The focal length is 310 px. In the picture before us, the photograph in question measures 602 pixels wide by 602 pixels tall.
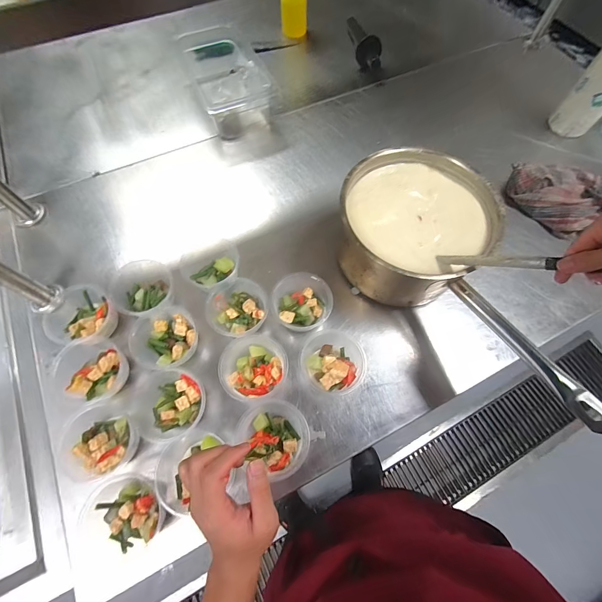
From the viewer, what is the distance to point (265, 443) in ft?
1.456

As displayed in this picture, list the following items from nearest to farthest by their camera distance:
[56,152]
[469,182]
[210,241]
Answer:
[469,182]
[210,241]
[56,152]

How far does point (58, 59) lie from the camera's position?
2.891 ft

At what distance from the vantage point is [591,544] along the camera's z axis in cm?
146.9

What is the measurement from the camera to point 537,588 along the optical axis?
0.769 ft

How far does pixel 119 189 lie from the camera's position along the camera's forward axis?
2.226 ft

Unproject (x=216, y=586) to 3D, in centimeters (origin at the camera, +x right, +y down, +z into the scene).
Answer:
(-8.3, 28.1, 30.5)

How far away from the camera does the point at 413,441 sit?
1.287 metres

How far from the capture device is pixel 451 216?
52.1 cm

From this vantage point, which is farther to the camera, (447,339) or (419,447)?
(419,447)

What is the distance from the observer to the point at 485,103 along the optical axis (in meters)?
0.759

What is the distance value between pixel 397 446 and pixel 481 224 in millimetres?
1054

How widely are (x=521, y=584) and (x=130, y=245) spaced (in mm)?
721

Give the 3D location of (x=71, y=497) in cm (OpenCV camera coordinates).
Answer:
(-33.4, 28.5, 45.2)

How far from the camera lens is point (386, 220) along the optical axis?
516 millimetres

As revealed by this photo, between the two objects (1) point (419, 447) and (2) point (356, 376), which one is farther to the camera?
(1) point (419, 447)

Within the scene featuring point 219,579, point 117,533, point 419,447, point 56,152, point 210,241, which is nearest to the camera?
point 219,579

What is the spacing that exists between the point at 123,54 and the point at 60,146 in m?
0.399

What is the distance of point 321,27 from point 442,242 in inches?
38.19

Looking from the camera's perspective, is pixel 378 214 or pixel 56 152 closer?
pixel 378 214

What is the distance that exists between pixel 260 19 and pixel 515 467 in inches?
87.28

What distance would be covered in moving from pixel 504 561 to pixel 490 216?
1.490ft

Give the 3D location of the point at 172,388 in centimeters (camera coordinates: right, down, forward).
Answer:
(-20.3, 13.9, 49.3)
